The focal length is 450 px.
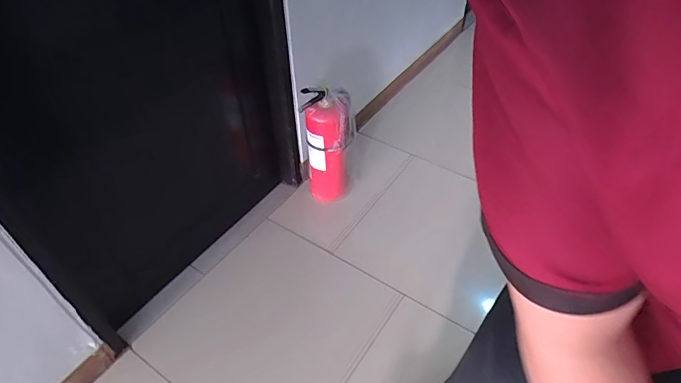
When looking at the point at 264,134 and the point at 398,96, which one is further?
the point at 398,96

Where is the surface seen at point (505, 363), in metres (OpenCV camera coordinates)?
(0.241, 0.252, 0.654)

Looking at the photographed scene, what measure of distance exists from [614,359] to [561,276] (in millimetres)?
104

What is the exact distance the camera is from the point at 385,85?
204.4 centimetres

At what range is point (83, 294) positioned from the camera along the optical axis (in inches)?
50.62

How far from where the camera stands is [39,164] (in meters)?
1.241

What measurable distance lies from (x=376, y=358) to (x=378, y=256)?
0.417 metres

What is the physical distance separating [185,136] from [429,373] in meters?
1.020

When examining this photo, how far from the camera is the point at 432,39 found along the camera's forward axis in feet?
7.663

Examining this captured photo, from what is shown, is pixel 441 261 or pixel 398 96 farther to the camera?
pixel 398 96

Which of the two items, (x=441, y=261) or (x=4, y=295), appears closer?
(x=4, y=295)

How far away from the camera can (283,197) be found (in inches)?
66.84

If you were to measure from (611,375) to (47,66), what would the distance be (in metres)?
1.027

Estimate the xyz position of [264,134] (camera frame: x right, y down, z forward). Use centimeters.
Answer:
(-28.6, -21.4, 168.8)

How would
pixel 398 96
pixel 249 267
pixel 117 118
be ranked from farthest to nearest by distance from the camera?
1. pixel 398 96
2. pixel 249 267
3. pixel 117 118

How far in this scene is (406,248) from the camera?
1644 millimetres

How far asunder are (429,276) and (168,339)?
2.936ft

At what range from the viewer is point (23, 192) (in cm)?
123.7

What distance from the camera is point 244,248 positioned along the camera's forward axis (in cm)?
157.2

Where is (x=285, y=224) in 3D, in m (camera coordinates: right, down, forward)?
(-0.202, 0.120, 1.633)

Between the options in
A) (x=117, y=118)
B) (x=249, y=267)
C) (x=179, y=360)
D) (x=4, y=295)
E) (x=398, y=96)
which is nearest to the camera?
(x=4, y=295)

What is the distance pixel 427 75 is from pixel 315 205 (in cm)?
110.0

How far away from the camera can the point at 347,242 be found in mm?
1604
